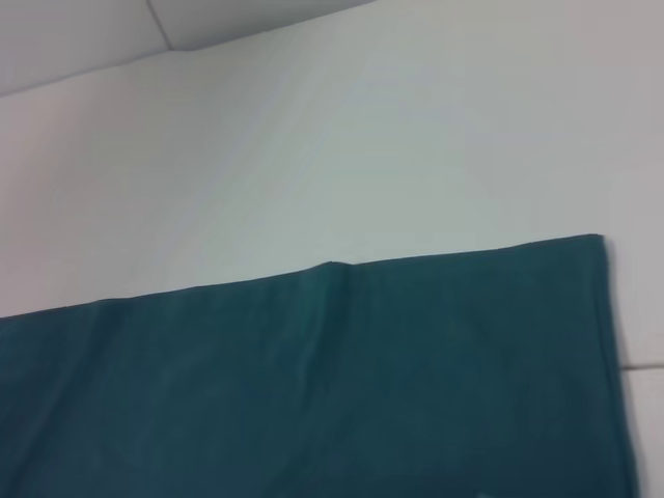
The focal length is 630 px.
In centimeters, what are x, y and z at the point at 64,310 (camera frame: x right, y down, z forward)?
(-21.4, 4.6, 49.6)

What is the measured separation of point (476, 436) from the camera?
1.019ft

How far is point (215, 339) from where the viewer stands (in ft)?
1.363

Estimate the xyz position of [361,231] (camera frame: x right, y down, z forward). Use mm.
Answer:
(17, -15, 456)

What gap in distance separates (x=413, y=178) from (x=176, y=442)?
0.256 metres

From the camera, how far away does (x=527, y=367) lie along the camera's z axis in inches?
13.18

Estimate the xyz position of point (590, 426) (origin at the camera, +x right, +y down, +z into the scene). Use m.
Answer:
(0.120, 0.083, 0.302)

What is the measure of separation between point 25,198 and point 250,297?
0.384 metres

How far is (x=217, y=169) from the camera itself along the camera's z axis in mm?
596

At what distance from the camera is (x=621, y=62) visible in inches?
20.26

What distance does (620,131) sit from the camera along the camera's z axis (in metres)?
0.451

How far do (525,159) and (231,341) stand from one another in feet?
0.811

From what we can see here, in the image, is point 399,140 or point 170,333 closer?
point 170,333

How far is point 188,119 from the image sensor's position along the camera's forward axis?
0.704 metres

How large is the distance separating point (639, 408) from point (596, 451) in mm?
33

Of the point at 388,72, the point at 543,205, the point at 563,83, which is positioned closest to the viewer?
the point at 543,205

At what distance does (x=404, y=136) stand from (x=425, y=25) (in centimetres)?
21.5

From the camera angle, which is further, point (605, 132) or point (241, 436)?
point (605, 132)

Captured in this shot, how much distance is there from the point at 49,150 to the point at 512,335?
63.4 cm

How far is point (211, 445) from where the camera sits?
1.146 ft

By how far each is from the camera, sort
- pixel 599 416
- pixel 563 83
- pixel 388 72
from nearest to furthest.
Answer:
pixel 599 416
pixel 563 83
pixel 388 72

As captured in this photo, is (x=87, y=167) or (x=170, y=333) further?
(x=87, y=167)

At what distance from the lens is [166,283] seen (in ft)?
1.586
